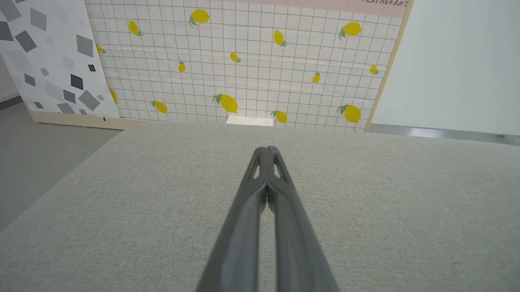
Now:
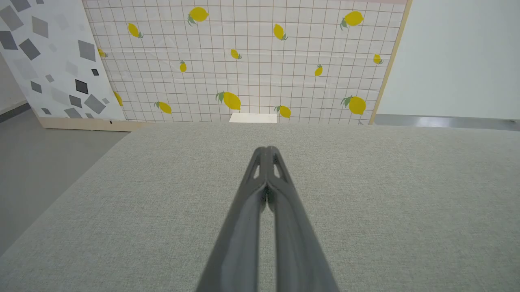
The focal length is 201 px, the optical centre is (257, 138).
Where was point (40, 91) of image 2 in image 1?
[33, 84]
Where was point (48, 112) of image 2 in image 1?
[41, 106]
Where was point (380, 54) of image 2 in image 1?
[376, 65]
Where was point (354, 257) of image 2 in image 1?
[349, 261]
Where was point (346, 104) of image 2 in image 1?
[341, 112]
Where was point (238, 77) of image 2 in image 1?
[236, 80]
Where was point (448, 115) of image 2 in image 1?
[441, 128]
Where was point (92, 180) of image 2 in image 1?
[84, 174]
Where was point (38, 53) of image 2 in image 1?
[34, 46]
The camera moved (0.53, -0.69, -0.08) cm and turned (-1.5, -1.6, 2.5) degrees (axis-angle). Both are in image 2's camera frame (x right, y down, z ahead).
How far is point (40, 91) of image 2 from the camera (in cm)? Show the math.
Match in image 1: (33, 84)
Lens distortion: too large to triangulate
Depth ≈ 98.7 cm
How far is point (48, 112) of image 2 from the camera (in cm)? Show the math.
Match in image 1: (41, 106)
Lens distortion: too large to triangulate
Depth ≈ 106.3 cm
